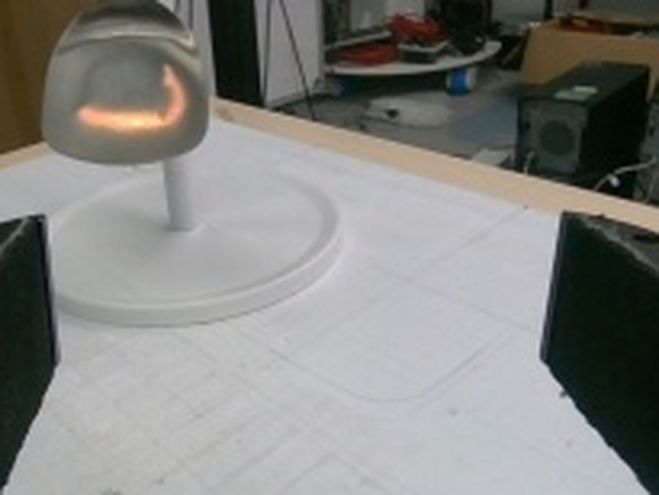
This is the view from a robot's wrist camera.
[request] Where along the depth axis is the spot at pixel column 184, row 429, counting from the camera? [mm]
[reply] I'd estimate 305mm.
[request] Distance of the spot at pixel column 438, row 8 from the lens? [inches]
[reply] That's 139.0in.
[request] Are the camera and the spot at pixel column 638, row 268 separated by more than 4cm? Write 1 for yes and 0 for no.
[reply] 1
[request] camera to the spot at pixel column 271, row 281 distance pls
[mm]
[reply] Looks like 397mm.
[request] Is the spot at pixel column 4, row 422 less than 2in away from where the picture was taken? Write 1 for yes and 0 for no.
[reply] 0
